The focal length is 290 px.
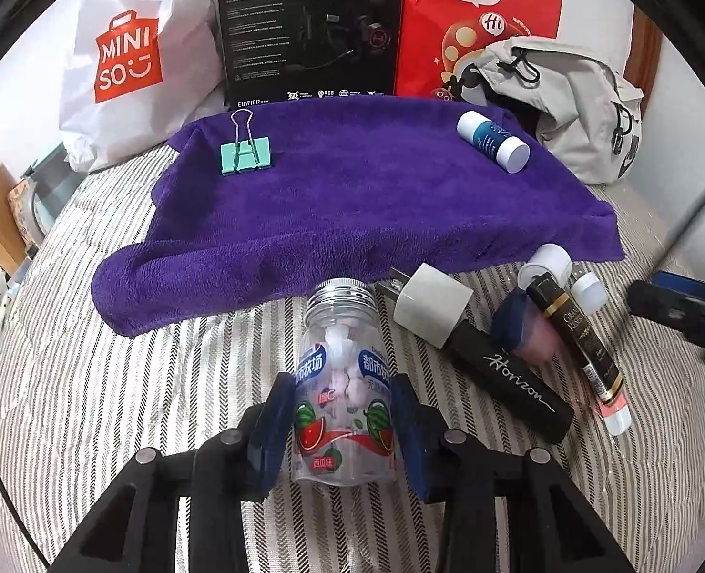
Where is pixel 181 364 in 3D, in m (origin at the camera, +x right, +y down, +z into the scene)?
(-0.086, 0.038, 0.126)

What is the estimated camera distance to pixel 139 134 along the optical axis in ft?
0.792

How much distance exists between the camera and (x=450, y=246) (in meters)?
0.145

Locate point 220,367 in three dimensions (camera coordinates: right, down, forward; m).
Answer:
(-0.063, 0.038, 0.126)

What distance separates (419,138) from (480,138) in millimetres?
62

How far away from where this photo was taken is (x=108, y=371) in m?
0.118

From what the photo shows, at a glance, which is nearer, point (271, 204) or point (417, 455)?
point (417, 455)

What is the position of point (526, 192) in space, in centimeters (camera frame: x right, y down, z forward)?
(15.8, -8.7, 22.3)

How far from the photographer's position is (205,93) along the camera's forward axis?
10.55 inches

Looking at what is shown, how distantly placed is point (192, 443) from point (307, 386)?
65 millimetres

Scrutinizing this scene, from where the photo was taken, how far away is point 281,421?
0.289ft

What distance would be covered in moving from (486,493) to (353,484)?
0.044 metres

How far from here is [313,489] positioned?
9.6 centimetres

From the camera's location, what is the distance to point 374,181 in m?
0.211

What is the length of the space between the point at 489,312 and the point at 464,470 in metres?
0.108

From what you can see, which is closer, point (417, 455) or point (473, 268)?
point (417, 455)

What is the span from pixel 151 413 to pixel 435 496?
130mm

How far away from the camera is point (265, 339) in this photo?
137 mm

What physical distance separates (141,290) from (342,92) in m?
0.335

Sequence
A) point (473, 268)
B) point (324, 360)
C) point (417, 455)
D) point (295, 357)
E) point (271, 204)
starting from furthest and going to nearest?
point (271, 204)
point (473, 268)
point (295, 357)
point (324, 360)
point (417, 455)

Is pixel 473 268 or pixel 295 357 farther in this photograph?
pixel 473 268

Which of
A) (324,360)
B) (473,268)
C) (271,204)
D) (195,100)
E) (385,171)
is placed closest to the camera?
(324,360)

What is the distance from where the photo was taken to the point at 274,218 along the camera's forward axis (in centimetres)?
18.2
